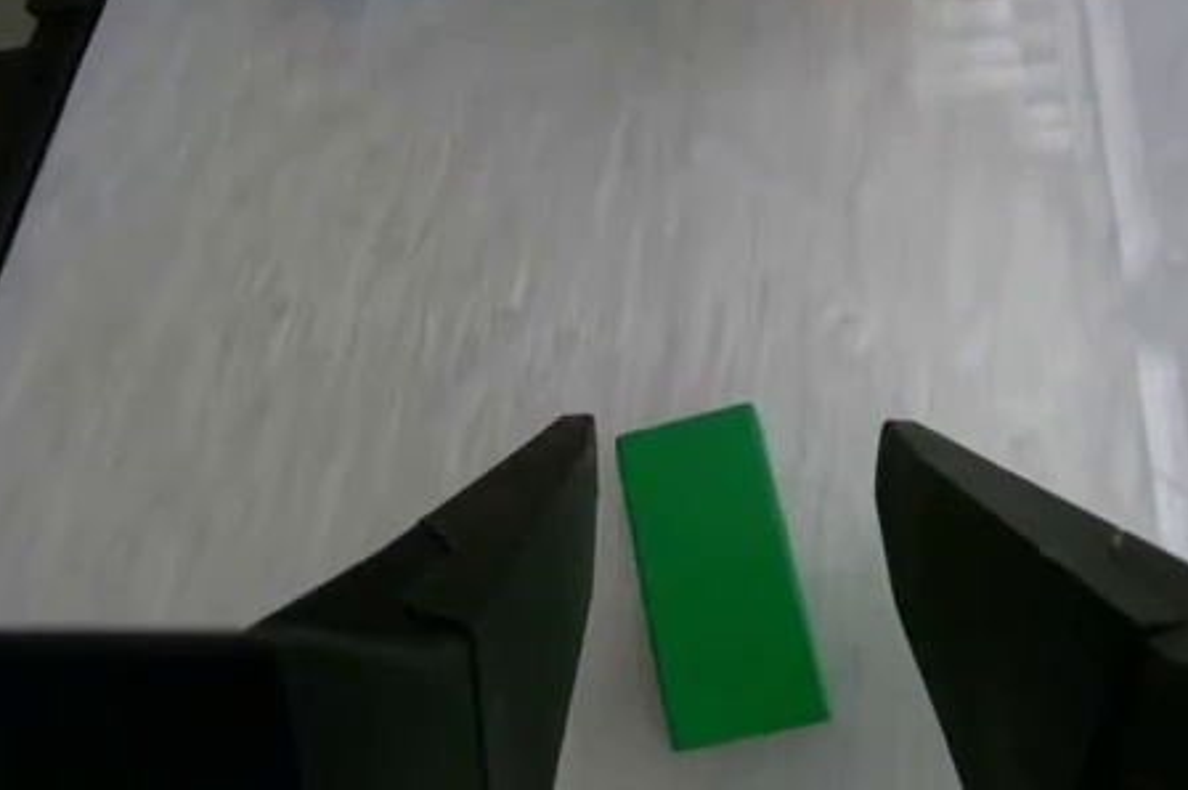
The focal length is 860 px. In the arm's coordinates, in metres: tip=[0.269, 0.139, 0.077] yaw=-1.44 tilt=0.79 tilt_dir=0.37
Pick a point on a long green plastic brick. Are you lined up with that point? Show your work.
Long green plastic brick: pixel (719, 573)
Where the gripper would land, going straight down: (790, 532)
Error right in the picture: about -0.014 m
Error up in the picture: about -0.007 m
Picture right, in the arm's axes = (cos(yaw), sin(yaw)) = (cos(-1.44), sin(-1.44)) = (0.130, -0.991)
Picture up, in the arm's axes = (-sin(yaw), cos(yaw)) = (0.991, 0.130)
Move = error right * picture right + error up * picture up = -0.014 * (0.130, -0.991) + (-0.007) * (0.991, 0.130) = (-0.009, 0.013) m
New position = tip + move = (0.269, 0.139) + (-0.009, 0.013) = (0.260, 0.152) m
Distance to move = sqrt((-0.009)^2 + 0.013^2) = 0.016 m
Lined up (within 0.02 m)? 0.016 < 0.02, so yes
